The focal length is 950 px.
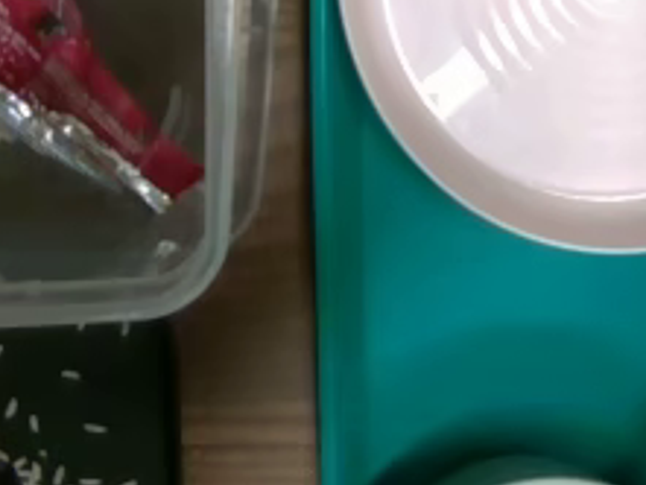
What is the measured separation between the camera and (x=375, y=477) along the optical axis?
1.104ft

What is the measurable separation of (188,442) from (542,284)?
0.130m

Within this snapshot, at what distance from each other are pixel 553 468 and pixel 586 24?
0.151m

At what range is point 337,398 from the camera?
0.323 m

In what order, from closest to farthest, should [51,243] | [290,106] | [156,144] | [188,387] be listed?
[156,144] → [51,243] → [290,106] → [188,387]

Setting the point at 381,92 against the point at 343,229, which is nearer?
the point at 381,92

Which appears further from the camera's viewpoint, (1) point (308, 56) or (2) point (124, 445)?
(2) point (124, 445)

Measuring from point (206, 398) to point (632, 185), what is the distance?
16.1 cm

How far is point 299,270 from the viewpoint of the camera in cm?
32.4

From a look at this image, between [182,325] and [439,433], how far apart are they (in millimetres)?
95

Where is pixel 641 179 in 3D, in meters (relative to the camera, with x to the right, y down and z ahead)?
(0.109, -0.021, 0.312)

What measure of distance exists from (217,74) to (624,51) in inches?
6.24

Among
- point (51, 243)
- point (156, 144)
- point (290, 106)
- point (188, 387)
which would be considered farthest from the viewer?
point (188, 387)

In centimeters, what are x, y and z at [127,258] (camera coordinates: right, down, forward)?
(-4.9, 0.4, 25.8)

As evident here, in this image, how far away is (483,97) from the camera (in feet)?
1.005

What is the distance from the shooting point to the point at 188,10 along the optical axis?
0.957 ft

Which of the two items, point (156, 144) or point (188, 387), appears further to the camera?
point (188, 387)

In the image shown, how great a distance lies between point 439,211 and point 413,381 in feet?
0.195

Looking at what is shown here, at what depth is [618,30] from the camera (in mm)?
303

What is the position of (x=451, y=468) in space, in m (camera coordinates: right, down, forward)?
(0.046, 0.079, 0.336)

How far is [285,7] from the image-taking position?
301mm

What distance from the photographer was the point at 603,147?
31.0 cm

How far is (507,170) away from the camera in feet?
1.017
